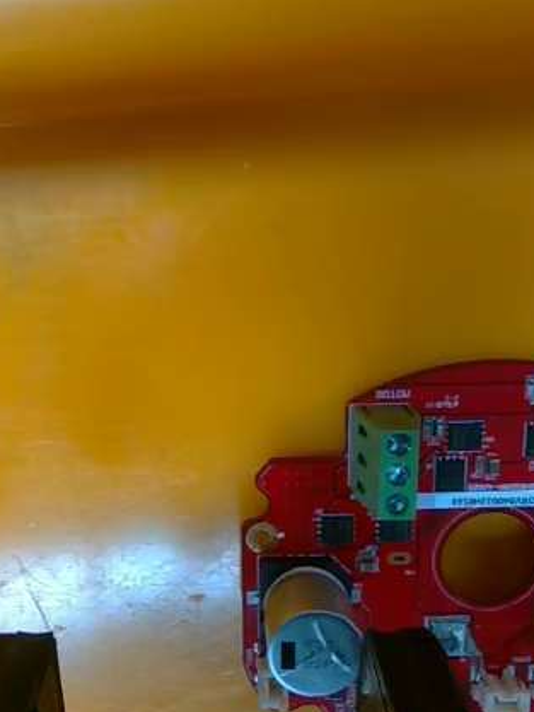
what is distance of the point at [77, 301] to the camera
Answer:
113 mm
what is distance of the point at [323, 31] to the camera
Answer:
101 mm
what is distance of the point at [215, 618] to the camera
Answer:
140 mm
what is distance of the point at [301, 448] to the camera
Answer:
126 mm
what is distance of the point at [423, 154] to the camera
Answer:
108 mm
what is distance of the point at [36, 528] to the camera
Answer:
130 mm
